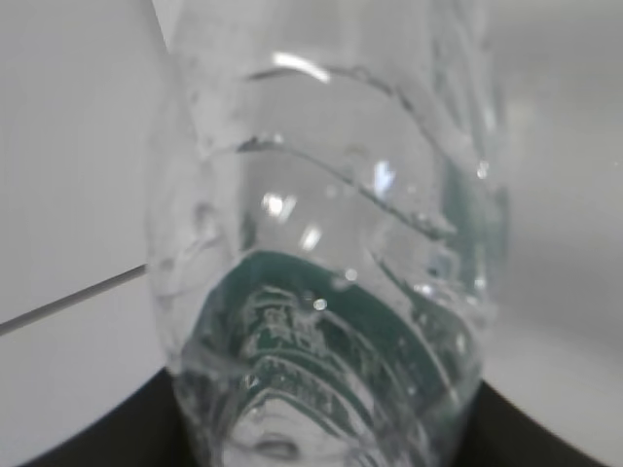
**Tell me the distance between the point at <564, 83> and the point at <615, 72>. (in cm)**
1.8 centimeters.

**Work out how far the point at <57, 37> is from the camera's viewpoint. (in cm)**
33.1 centimeters.

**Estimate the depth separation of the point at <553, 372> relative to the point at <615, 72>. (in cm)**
6.3 centimeters.

